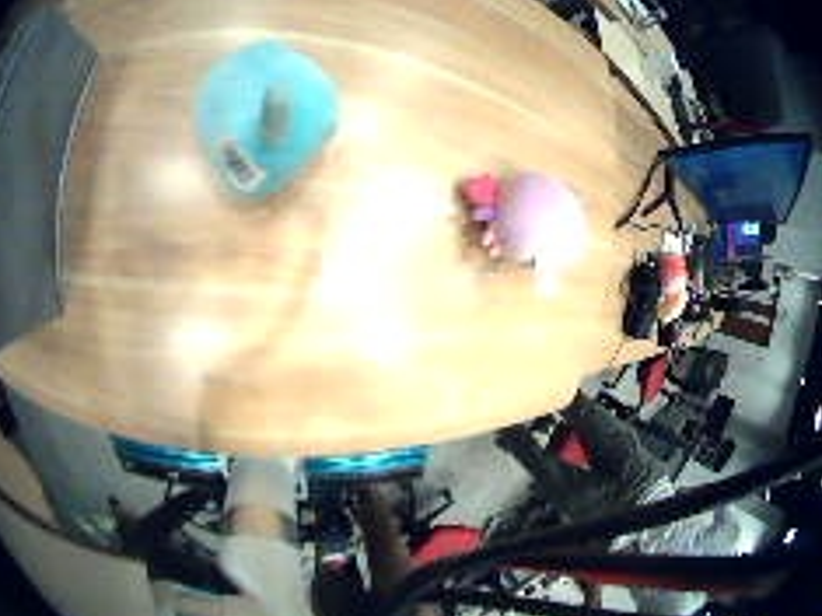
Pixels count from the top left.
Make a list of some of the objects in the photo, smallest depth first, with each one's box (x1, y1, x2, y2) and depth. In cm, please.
light blue plate: [196, 38, 339, 196]; 11.5 cm
pink plush toy: [462, 175, 500, 224]; 26.4 cm
red chair: [553, 430, 591, 469]; 96.2 cm

